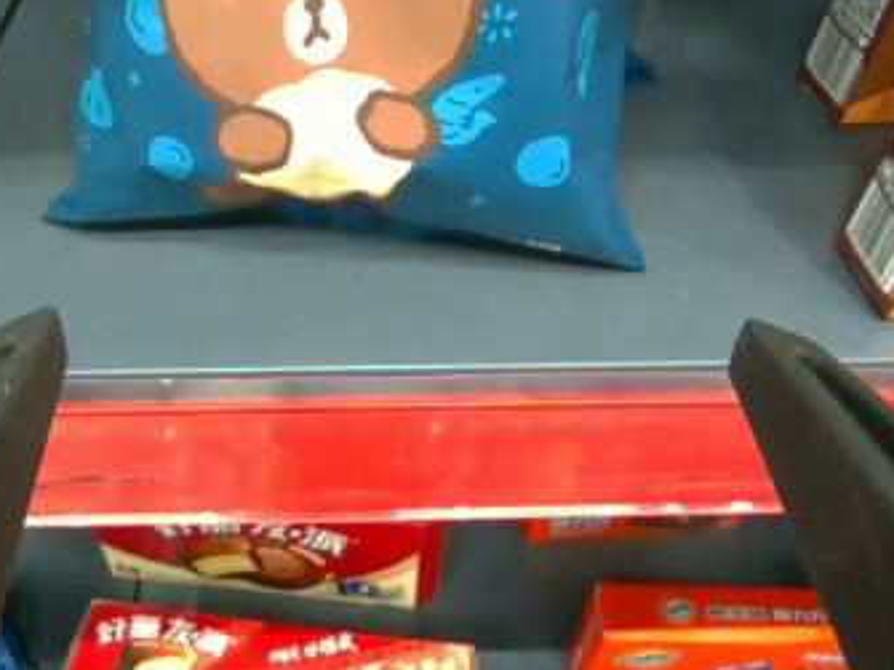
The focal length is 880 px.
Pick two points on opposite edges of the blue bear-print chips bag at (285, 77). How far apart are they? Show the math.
Actual span ≈ 16.4 cm
Endpoints: (84, 77), (620, 77)
Apparent span = 620 − 84 = 536 px
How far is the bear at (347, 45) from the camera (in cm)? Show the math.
Actual span ≈ 8.6 cm
Endpoints: (172, 45), (473, 45)
Apparent span = 473 − 172 = 301 px
Distance = focal length × actual span / apparent span = 880 × 8.6 / 301 = 25.1 cm
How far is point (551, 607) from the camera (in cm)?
65.4
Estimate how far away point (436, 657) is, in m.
0.516
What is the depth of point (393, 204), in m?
0.277
